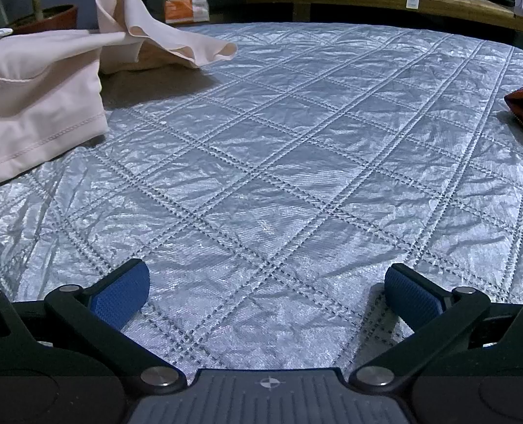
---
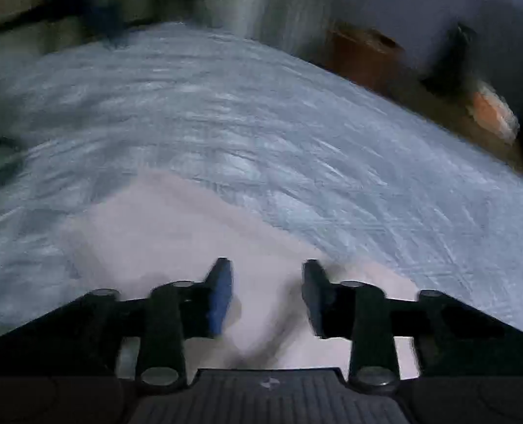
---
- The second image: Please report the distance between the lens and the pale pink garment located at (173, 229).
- 25.5cm
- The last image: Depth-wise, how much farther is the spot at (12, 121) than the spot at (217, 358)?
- 11.6cm
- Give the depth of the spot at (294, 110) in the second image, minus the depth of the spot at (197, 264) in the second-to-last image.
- 25.4cm
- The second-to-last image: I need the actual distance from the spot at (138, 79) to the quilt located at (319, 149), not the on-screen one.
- 19.7cm
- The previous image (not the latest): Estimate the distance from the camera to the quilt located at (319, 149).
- 23.1cm
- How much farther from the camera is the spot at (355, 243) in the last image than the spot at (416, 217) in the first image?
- 9.2cm
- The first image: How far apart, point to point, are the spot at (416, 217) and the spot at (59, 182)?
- 21.4cm
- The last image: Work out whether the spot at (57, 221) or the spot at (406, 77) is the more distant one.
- the spot at (406, 77)
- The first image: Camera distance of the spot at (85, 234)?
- 17.5cm
